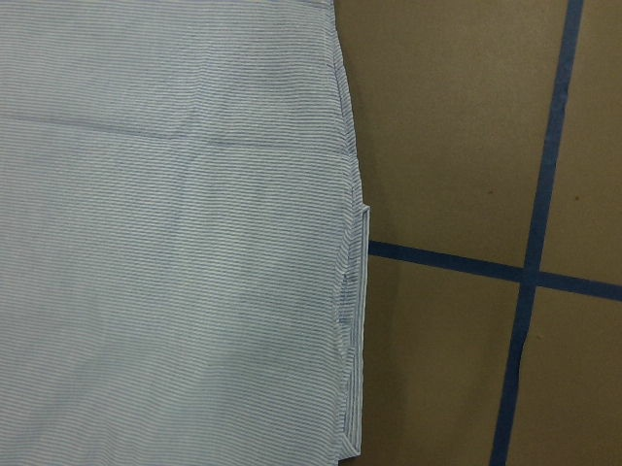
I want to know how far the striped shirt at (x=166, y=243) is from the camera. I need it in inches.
12.5 inches.

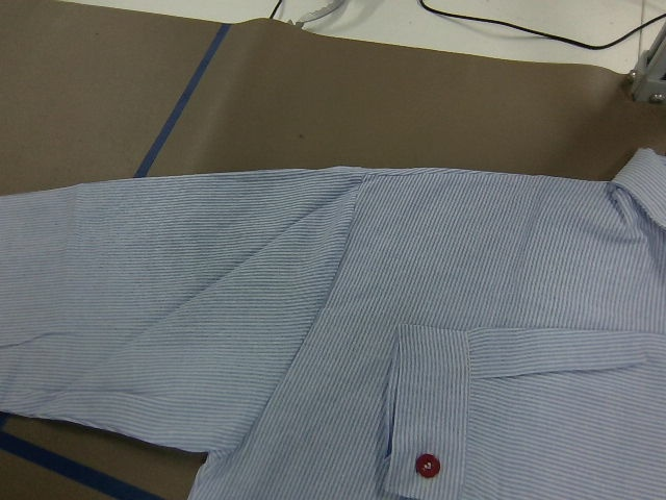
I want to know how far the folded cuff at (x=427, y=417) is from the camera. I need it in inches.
11.3 inches.

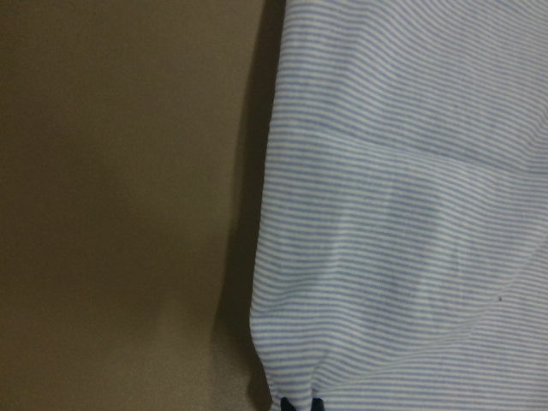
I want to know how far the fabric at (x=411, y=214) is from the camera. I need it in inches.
6.5 inches.

